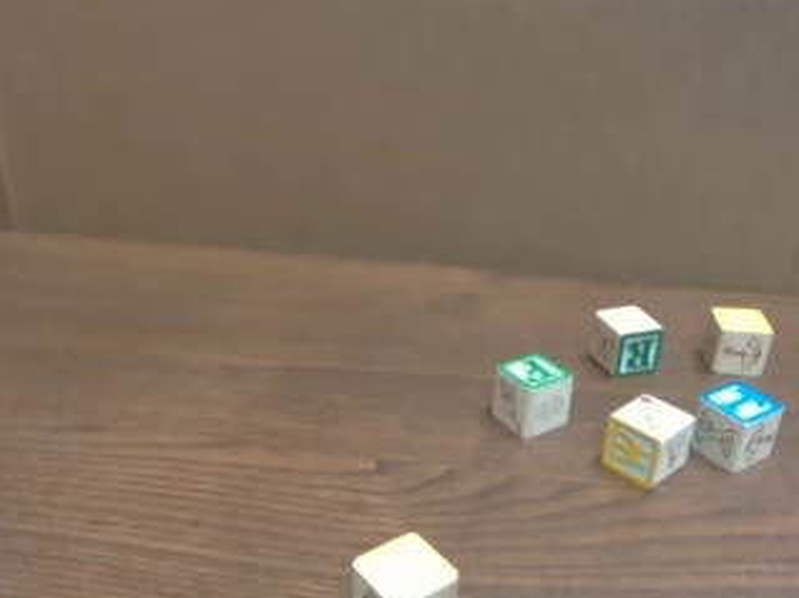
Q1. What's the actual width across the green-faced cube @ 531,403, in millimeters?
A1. 39 millimeters

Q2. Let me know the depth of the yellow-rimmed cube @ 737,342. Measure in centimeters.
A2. 47.9 centimeters

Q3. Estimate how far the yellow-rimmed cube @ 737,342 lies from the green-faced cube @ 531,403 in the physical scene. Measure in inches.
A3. 5.9 inches

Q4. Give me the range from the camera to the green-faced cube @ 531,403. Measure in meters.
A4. 0.416 meters

